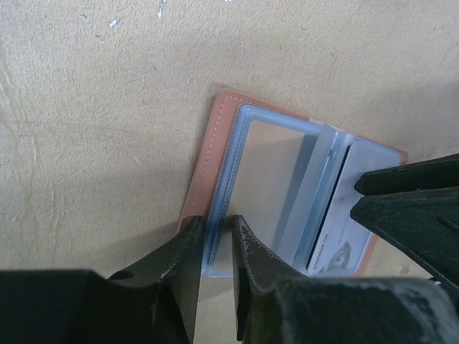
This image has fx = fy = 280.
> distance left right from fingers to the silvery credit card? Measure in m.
0.080 to the right
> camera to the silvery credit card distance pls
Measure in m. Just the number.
0.187
